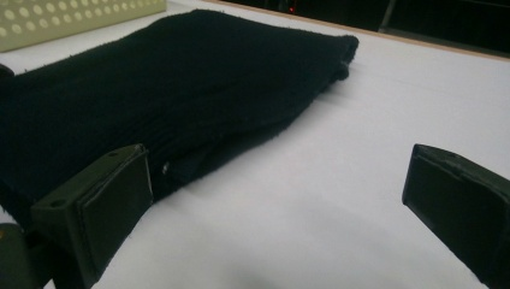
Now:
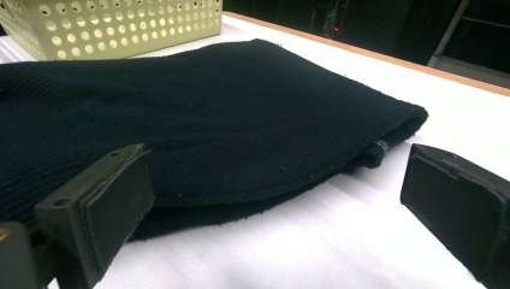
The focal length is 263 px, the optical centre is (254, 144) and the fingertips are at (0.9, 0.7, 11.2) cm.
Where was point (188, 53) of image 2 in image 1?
[142, 31]
